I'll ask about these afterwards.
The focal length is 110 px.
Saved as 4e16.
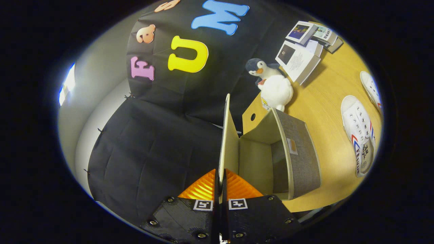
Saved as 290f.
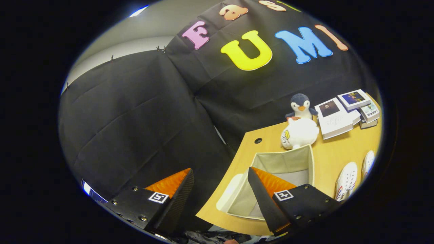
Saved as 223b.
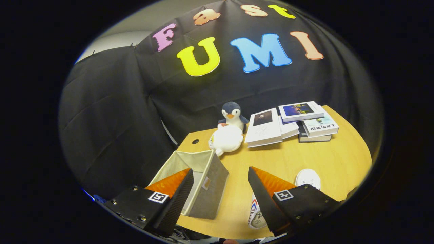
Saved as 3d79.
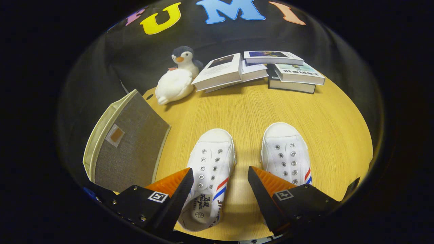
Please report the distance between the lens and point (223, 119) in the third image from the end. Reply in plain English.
Maybe 1.024 m.
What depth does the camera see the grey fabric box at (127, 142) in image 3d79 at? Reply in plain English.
0.178 m or so.
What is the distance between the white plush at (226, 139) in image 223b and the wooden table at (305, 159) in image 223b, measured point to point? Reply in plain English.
roughly 0.374 m
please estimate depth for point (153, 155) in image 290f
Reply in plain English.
It's roughly 0.635 m from the lens.
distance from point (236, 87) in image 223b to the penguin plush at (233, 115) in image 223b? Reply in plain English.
Looks like 0.306 m.
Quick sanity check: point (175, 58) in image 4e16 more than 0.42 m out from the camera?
yep
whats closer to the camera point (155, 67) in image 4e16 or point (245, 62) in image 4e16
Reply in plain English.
It's point (245, 62) in image 4e16.
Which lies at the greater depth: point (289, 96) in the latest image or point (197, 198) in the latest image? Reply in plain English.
Farther: point (289, 96) in the latest image
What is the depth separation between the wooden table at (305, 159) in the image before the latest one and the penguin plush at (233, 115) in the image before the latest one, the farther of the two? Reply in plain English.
0.259 m.
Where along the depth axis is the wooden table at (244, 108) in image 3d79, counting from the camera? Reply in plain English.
That's 0.300 m.
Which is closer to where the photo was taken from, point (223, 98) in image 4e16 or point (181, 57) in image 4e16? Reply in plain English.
Pretty sure it's point (181, 57) in image 4e16.
